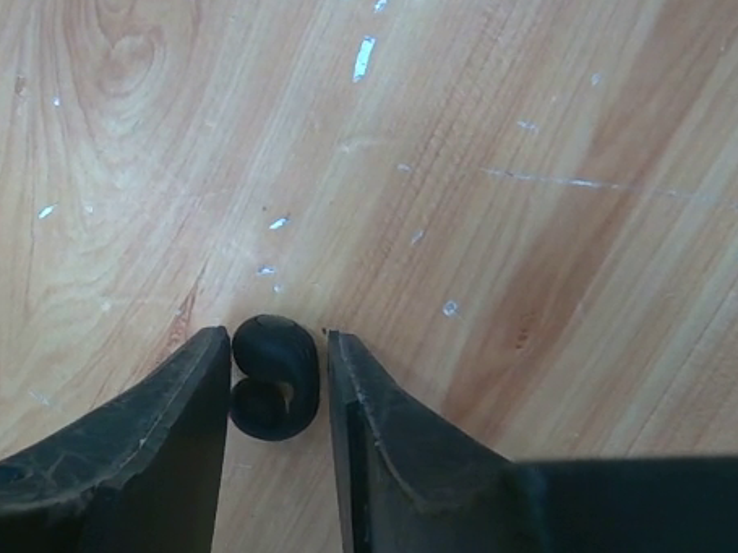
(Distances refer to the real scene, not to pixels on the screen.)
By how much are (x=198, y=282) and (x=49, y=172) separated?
0.138ft

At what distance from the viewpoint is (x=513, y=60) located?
0.448 ft

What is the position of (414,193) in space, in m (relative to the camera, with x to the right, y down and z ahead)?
(0.009, -0.017, 0.144)

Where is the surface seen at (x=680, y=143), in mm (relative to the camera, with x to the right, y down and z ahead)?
(59, -25, 137)

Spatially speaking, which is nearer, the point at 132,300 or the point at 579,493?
the point at 579,493

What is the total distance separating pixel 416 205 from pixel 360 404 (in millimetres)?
53

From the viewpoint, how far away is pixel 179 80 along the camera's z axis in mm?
144

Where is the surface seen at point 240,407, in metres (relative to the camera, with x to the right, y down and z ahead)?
(-0.028, 0.029, 0.151)

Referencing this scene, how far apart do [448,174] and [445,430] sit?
6.5 centimetres

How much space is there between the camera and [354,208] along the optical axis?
0.477 feet

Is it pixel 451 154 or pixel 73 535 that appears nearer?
pixel 73 535

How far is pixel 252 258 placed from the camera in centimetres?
15.0

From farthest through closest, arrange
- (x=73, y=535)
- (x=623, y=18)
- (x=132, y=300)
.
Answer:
(x=132, y=300) > (x=623, y=18) > (x=73, y=535)

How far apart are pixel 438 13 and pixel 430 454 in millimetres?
90

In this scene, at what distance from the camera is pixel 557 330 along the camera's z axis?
14.6 centimetres

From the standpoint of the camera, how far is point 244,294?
15.1 centimetres

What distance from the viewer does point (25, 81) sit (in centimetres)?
14.7

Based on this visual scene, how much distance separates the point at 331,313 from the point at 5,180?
0.264ft

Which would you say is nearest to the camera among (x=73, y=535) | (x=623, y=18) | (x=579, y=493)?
(x=579, y=493)

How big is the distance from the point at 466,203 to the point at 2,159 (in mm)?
104

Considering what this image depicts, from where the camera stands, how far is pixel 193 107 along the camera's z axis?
0.14 meters

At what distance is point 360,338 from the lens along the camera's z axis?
15.1 cm

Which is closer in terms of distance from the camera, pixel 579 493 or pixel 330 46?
pixel 579 493
